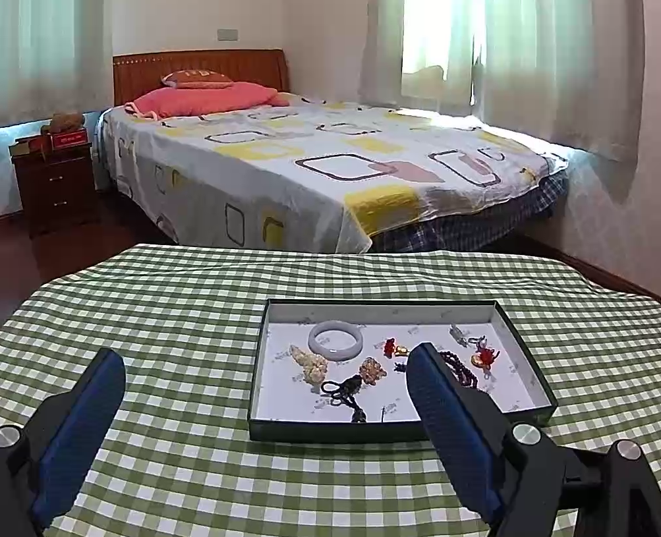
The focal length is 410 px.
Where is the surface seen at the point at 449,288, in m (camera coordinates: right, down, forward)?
(0.195, 0.034, 0.641)

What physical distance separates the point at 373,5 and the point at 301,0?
2.640 feet

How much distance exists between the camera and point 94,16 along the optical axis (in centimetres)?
175.0

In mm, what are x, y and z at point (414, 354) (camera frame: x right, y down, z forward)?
(25, 26, 118)

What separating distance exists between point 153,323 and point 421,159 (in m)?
0.990

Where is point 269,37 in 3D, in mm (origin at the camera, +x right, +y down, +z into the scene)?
(-423, -1812, 2778)

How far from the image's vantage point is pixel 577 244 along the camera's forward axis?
5.777ft

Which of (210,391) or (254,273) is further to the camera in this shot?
(254,273)

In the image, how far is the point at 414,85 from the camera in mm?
2058

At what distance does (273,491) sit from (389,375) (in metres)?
0.202

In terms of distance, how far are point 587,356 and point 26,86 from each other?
2687 millimetres

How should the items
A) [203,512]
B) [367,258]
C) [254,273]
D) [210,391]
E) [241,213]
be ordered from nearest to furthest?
[203,512]
[210,391]
[254,273]
[367,258]
[241,213]

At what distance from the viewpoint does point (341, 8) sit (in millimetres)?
2331

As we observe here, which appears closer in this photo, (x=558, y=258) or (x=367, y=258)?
(x=367, y=258)

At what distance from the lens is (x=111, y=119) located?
1.924 meters

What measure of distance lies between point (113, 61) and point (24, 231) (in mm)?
1203

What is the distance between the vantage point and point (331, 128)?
5.334 feet

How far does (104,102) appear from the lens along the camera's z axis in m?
2.020

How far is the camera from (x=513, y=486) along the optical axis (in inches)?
2.65

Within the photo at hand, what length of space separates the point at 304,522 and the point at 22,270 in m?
1.896

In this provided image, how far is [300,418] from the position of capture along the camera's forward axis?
404 millimetres

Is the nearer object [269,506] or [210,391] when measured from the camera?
[269,506]

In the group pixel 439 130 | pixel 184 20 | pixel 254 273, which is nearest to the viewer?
pixel 254 273
